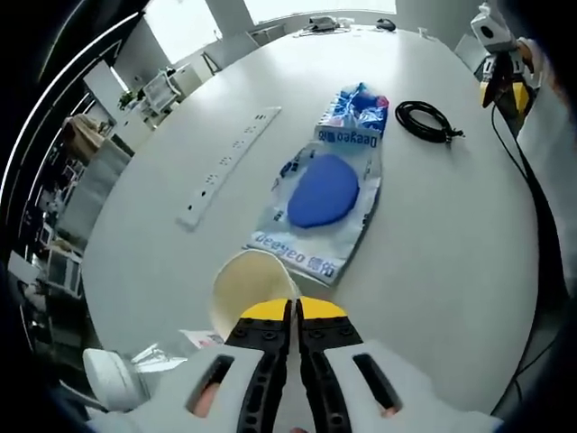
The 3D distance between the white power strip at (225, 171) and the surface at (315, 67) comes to 44.5 centimeters.
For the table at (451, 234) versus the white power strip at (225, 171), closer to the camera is the table.
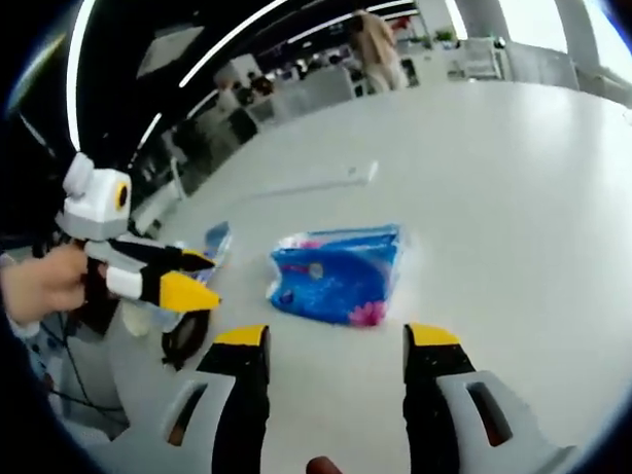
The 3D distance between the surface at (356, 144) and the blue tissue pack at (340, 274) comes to 31.9 centimeters.
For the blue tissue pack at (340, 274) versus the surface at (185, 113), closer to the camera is the blue tissue pack at (340, 274).
